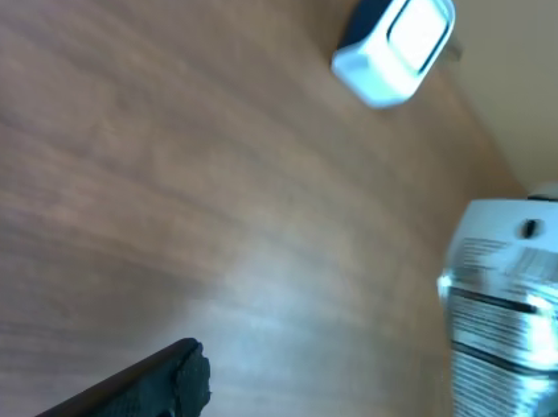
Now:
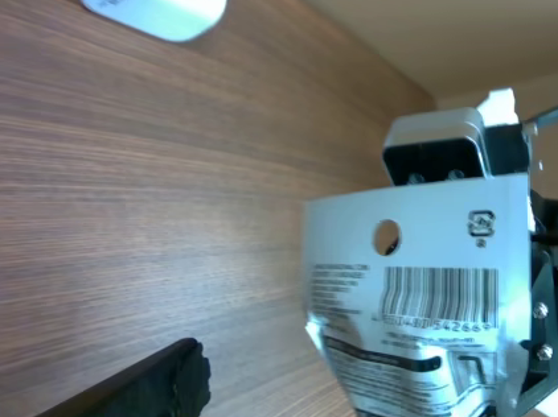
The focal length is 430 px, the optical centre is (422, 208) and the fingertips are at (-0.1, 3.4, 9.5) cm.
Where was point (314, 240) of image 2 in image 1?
[469, 223]
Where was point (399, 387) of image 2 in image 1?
[502, 324]
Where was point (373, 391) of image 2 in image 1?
[477, 327]
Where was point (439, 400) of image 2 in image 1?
[529, 338]
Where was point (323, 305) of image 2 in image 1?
[464, 262]
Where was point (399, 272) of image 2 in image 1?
[532, 250]
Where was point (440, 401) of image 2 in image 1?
[529, 339]
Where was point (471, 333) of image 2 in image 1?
out of view
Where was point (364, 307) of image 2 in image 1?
[498, 266]
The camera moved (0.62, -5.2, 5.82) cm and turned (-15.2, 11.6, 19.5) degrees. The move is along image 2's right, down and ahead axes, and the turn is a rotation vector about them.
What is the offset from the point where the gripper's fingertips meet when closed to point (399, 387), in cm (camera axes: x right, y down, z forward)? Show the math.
Match in image 1: (502, 324)
Lens distortion: small
Without the rotation = (502, 324) rotated by (15.2, -11.6, -19.5) degrees = (428, 191)
Disparity in y = 191 − 387 = -196 px
Pixels from centre = 191 − 208 = -17 px
Depth = (focal length × move down − pixels from centre × move ahead) ÷ disparity = (430 × (-5.2) − (-17) × 5.82) ÷ (-196) = (-2236 − (-98.94)) ÷ (-196) = -2137.06 ÷ (-196) = 10.9 cm
Right of the camera = (x − centre x) × depth ÷ focal length = (399 − 422) × 10.9 ÷ 430 = -0.6 cm
Down from the camera = (y − centre y) × depth ÷ focal length = (387 − 208) × 10.9 ÷ 430 = 4.5 cm
Offset = (right, down, depth) − fingertips = (-0.6, 4.5, 10.9) − (-0.1, 3.4, 9.5) = (-0.5, 1.1, 1.4) cm
Between the fingers? maybe
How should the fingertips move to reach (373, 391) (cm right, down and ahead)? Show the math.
Match in image 1: (477, 327)
Lens distortion: small
Without the rotation = (477, 327) rotated by (15.2, -11.6, -19.5) degrees = (406, 202)
Disparity in y = 202 − 391 = -189 px
Pixels from centre = 202 − 208 = -6 px
Depth = (focal length × move down − pixels from centre × move ahead) ÷ disparity = (430 × (-5.2) − (-6) × 5.82) ÷ (-189) = (-2236 − (-34.92)) ÷ (-189) = -2201.08 ÷ (-189) = 11.6 cm
Right of the camera = (x − centre x) × depth ÷ focal length = (373 − 422) × 11.6 ÷ 430 = -1.3 cm
Down from the camera = (y − centre y) × depth ÷ focal length = (391 − 208) × 11.6 ÷ 430 = 4.9 cm
Offset = (right, down, depth) − fingertips = (-1.3, 4.9, 11.6) − (-0.1, 3.4, 9.5) = (-1.2, 1.5, 2.1) cm
Between the fingers? no
